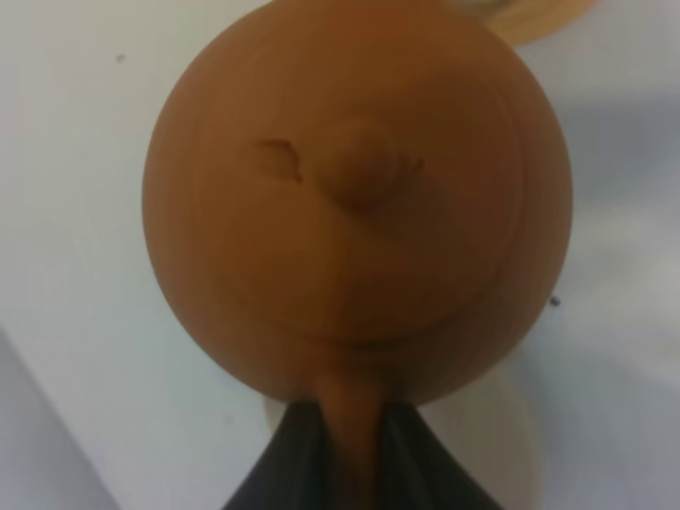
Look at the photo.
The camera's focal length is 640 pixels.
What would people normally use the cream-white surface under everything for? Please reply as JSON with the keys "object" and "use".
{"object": "pale flat surface", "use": "setting things down on"}

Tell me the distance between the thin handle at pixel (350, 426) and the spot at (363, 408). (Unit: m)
0.003 metres.

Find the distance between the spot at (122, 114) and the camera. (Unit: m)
0.251 metres.

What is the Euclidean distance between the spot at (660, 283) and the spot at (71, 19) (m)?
0.220 metres.

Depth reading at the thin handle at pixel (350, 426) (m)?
0.097 metres.

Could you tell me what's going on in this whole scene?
A rounded brown vessel with a knob on top fills much of the view, and the dark fingers of a gripper are around the brown part sticking out from it. It is above a pale surface, with a cream round shape below and part of a yellowish curved object at the top edge. The picture is a little blurry.

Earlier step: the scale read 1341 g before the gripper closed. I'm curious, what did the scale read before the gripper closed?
1341 g

